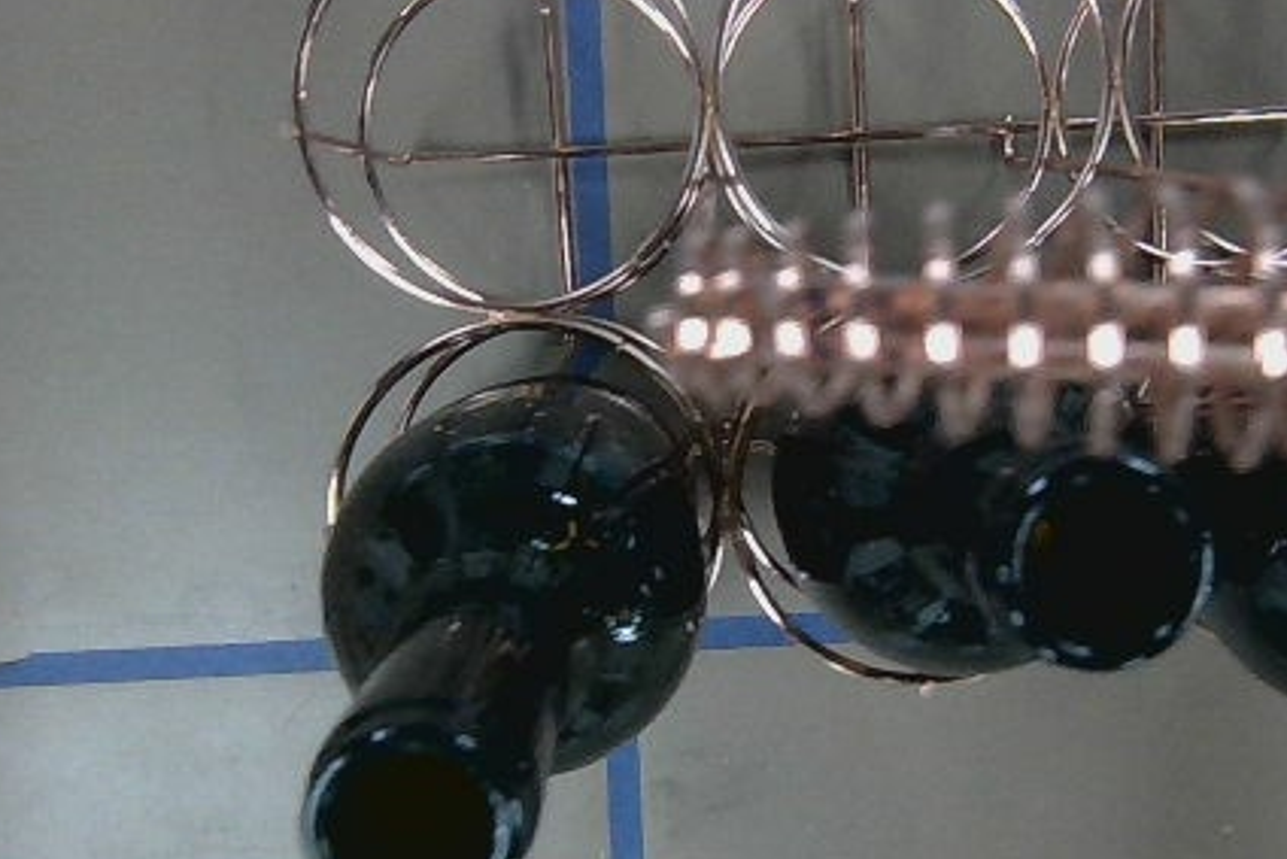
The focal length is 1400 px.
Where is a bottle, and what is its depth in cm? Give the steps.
Position in the image: (517, 575)
Edge pixels: (329, 639), (687, 666)
Size in pixels = sqrt((687 - 329)**2 + (666 - 639)**2) = 359 px
True size ~ 6.4 cm
Distance = focal length * true size / size in pixels = 1400 * 6.4 / 359 = 25.0 cm
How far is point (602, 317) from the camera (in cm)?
40.9
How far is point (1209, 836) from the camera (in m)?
0.44
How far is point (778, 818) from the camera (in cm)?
43.1
